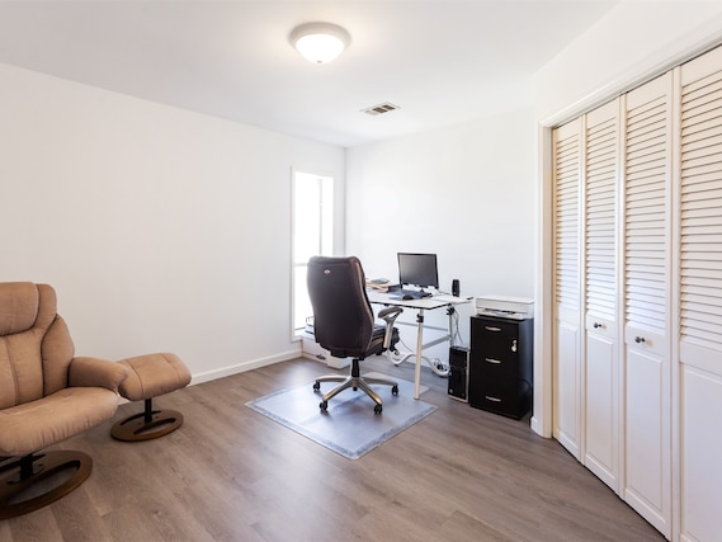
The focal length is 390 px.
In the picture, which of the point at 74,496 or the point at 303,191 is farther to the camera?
the point at 303,191

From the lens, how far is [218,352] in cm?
384

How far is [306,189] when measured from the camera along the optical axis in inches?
191

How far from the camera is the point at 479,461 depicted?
7.98 ft

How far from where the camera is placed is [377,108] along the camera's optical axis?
11.7 ft

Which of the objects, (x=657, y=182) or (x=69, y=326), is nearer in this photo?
(x=657, y=182)

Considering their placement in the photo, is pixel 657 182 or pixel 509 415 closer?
pixel 657 182

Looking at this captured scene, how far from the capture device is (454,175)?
4085 mm

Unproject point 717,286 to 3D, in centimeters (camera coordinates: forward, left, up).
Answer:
(157, -138, -6)

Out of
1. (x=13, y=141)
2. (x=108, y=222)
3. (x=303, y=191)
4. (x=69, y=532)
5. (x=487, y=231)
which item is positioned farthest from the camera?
(x=303, y=191)

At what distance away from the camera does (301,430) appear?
2.78 meters

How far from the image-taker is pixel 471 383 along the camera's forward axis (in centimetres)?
325

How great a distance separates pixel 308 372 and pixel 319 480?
1.88m

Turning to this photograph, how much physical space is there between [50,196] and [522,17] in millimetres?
3340

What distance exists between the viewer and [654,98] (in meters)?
1.87

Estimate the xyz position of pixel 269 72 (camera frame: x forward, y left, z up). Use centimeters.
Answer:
(276, 67, 143)

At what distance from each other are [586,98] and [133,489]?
3329mm

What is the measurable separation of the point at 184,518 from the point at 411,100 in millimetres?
3341

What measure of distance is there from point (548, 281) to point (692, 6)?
160 centimetres

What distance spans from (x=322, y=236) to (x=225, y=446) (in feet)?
9.78

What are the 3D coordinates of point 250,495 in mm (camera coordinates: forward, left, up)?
(2049, 596, -1204)

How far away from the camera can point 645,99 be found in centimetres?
192

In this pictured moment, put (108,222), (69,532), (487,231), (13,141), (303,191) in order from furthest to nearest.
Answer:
1. (303,191)
2. (487,231)
3. (108,222)
4. (13,141)
5. (69,532)
